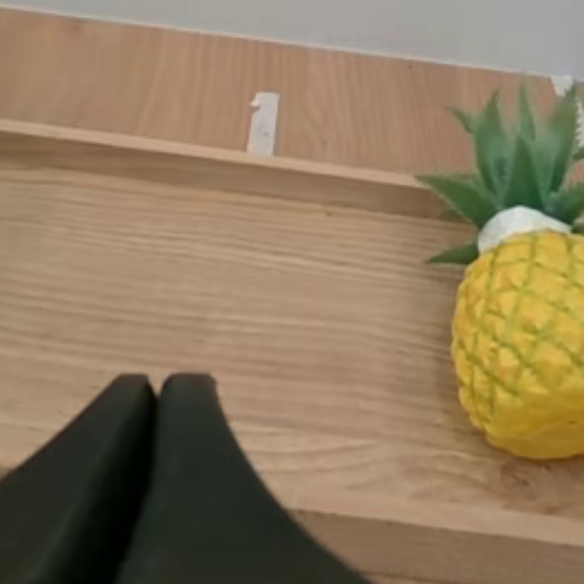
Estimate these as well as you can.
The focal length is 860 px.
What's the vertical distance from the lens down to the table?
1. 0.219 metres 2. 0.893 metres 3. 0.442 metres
1
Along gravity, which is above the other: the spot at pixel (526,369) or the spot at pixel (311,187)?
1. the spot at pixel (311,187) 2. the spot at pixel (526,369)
2
